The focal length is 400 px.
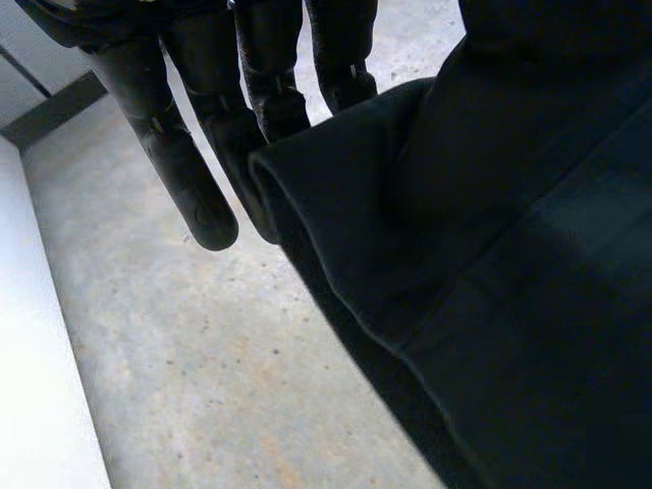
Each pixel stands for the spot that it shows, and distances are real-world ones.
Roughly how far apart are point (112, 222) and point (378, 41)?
737 mm

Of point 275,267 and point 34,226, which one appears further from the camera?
point 34,226

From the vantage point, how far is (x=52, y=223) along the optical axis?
923 mm

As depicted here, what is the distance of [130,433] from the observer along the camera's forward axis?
0.601 meters

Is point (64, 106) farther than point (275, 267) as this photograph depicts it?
Yes

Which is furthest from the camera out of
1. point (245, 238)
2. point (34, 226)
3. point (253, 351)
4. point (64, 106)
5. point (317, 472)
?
point (64, 106)

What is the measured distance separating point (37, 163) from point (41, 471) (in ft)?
2.919

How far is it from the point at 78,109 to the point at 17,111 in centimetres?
14.6

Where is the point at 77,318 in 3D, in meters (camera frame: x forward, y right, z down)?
(0.750, -0.471, 0.133)

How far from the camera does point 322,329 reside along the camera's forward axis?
1.970 feet

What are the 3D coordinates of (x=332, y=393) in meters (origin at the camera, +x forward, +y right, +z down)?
(0.548, 0.008, 0.200)

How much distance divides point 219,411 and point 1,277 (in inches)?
18.17

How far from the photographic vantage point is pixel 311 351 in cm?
58.8

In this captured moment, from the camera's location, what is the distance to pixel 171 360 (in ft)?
2.124

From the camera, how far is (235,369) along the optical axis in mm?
607

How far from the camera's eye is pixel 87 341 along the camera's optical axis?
0.715m

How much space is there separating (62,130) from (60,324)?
0.678 metres

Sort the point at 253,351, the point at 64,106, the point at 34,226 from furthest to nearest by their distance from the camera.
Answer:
the point at 64,106, the point at 34,226, the point at 253,351

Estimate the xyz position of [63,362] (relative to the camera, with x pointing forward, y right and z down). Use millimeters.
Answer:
(672, -447, 194)

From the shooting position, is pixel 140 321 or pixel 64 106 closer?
pixel 140 321

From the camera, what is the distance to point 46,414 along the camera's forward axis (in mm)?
565

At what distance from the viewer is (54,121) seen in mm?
1142

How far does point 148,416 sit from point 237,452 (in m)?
0.167
